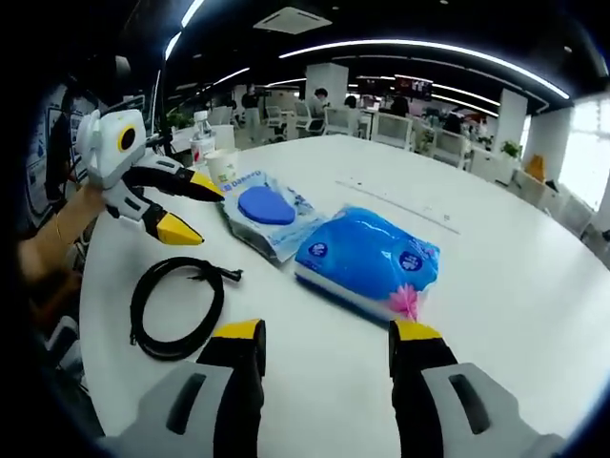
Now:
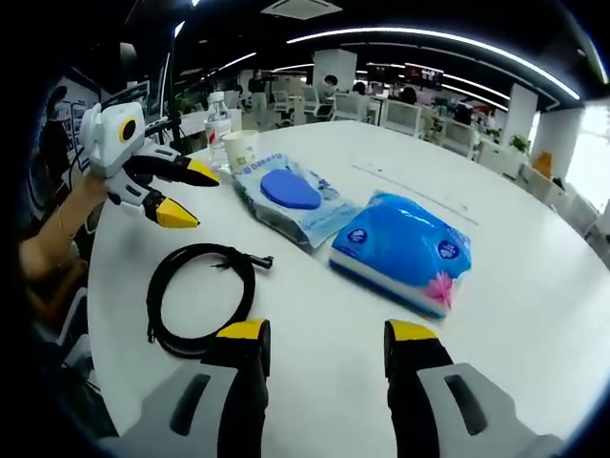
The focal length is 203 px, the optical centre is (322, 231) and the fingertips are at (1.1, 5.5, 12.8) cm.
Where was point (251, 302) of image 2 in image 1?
[219, 312]
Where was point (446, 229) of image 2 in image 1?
[408, 240]
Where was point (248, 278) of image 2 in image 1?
[218, 289]
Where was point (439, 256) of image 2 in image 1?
[401, 268]
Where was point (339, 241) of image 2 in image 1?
[301, 255]
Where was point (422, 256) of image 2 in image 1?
[383, 268]
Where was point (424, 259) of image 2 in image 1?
[385, 271]
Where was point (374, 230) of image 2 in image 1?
[334, 243]
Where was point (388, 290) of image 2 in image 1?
[351, 303]
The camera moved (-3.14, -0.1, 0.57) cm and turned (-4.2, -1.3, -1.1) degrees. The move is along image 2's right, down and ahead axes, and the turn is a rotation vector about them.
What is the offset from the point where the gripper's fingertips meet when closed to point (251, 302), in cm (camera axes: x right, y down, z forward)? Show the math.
Match in image 1: (219, 312)
Lens distortion: too large to triangulate
Depth: about 15.6 cm
Right of the camera: about -6.0 cm
Down from the camera: about 6.0 cm
From the fingertips = (right, down, depth) - fingertips = (-6.0, 6.0, 15.6) - (1.1, 5.5, 12.8) = (-7.1, 0.5, 2.8) cm
Between the fingers? no
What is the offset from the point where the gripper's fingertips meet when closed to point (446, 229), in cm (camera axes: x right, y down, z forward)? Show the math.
Match in image 1: (408, 240)
Lens distortion: too large to triangulate
Depth: about 15.3 cm
Right of the camera: about 10.8 cm
Down from the camera: about -0.2 cm
From the fingertips = (right, down, depth) - fingertips = (10.8, -0.2, 15.3) - (1.1, 5.5, 12.8) = (9.7, -5.7, 2.5) cm
Between the fingers? no
